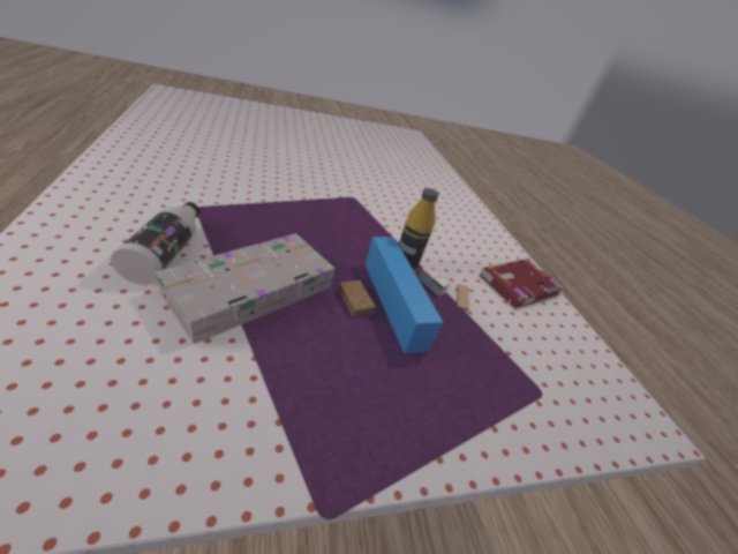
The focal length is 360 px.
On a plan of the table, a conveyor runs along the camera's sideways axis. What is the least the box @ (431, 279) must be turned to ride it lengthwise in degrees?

51 deg.

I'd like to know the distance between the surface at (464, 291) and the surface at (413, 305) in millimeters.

206 millimeters.

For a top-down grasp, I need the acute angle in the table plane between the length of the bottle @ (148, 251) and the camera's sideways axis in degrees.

86 deg.

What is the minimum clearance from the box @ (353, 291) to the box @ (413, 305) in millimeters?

24 millimeters.

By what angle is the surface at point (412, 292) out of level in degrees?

0 deg.

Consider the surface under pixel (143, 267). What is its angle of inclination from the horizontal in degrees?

90 deg.

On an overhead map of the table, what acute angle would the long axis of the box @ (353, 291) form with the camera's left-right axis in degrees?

66 deg.

